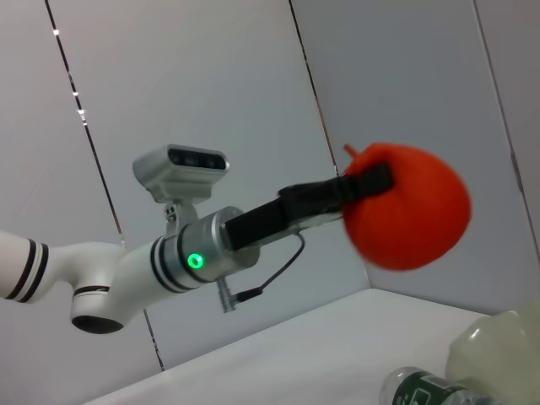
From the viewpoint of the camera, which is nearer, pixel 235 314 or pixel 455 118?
pixel 455 118

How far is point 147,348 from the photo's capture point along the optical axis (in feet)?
2.80

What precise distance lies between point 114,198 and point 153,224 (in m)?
0.07

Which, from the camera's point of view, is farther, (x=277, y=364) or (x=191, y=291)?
(x=191, y=291)

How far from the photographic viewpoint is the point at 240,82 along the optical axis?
920 millimetres

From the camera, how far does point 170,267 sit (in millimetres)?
475

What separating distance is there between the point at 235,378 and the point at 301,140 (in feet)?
1.46

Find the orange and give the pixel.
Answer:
(409,214)

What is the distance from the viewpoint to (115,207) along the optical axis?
84.2cm

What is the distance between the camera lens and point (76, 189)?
824mm

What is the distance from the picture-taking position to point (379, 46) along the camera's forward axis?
75.3 centimetres

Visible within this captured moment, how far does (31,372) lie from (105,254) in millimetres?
384

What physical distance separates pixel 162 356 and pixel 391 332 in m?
0.38

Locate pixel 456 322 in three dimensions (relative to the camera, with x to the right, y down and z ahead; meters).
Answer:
(0.246, 0.162, 0.702)

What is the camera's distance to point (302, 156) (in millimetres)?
953

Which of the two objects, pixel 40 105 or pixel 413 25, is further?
pixel 40 105

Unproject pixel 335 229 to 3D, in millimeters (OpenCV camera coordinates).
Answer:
(113, 50, 969)

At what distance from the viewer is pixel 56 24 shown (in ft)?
2.71
